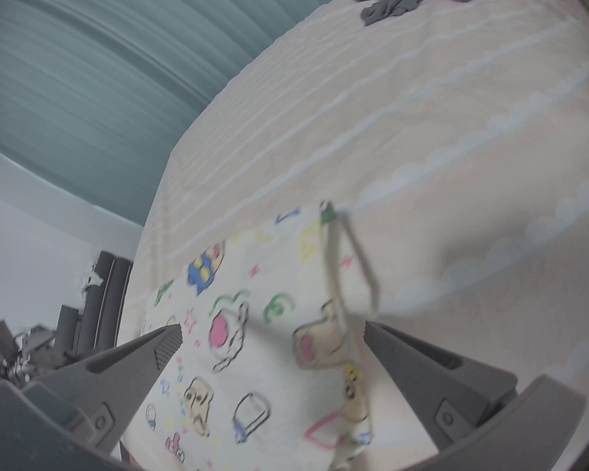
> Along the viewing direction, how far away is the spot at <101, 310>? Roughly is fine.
115 centimeters
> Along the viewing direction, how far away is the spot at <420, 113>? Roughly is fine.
14 centimeters
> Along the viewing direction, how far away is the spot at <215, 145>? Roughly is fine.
44 centimeters
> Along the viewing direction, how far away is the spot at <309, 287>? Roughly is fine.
10 centimeters
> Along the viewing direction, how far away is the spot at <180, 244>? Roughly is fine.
33 centimeters
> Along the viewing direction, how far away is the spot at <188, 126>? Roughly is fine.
120 centimeters
